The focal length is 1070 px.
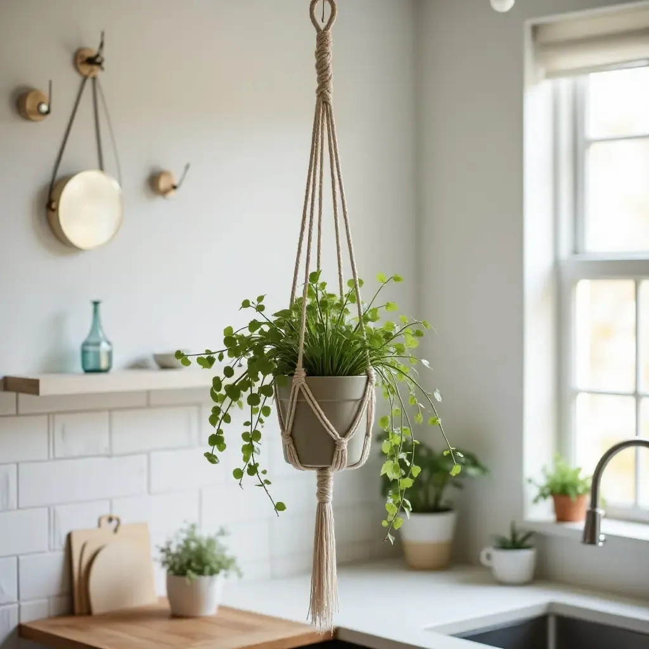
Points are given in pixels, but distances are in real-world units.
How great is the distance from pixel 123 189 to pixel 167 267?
236mm

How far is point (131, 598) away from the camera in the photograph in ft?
8.94

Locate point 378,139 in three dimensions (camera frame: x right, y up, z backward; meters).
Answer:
(0.17, 0.57, -3.32)

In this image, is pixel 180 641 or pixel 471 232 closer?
pixel 180 641

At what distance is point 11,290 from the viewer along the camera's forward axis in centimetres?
257

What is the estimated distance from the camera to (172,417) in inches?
112

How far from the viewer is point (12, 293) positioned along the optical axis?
8.46 feet

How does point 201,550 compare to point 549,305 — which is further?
point 549,305

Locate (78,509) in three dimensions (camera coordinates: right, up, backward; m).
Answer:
(-0.62, -0.46, -2.68)

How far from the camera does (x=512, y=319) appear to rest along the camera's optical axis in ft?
10.3

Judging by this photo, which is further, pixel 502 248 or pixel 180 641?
pixel 502 248

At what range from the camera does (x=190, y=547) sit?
2662 mm

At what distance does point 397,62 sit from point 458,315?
0.82m

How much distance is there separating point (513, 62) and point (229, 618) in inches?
69.0

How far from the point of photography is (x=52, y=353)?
2.63 meters

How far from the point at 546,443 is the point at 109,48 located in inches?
65.1

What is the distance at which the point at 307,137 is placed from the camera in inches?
124

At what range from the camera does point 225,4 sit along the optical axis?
2.96 metres

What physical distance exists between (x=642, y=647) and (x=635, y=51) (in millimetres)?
1550

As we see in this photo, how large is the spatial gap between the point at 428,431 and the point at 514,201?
79cm

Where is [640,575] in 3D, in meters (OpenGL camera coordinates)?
(0.84, -0.67, -2.84)
